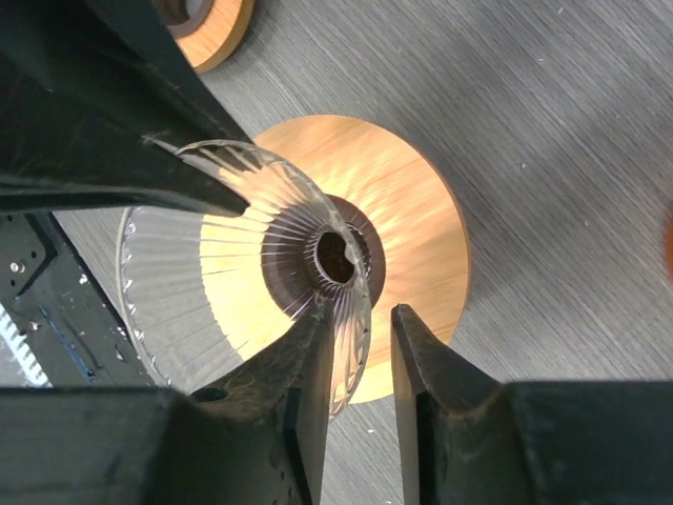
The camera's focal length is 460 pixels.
1. More than 4 inches between the camera and the spot at pixel <427, 462>?
nope
2. Could you check which is nearer to the camera, the spot at pixel <514, 358> or the spot at pixel <666, 148>? Answer in a sentence.
Between the spot at pixel <514, 358> and the spot at pixel <666, 148>, the one more in the foreground is the spot at pixel <666, 148>.
3. Determine the additional camera distance of the spot at pixel <215, 86> over the spot at pixel <367, 233>. No need to be exact. Answer in a sentence.
The difference in camera distance, the spot at pixel <215, 86> minus the spot at pixel <367, 233>, is 5 inches.
4. At what distance from the camera does the spot at pixel <9, 223> appear? No need to be exact. Answer in a sentence.
From where the picture was taken, the spot at pixel <9, 223> is about 16 inches away.
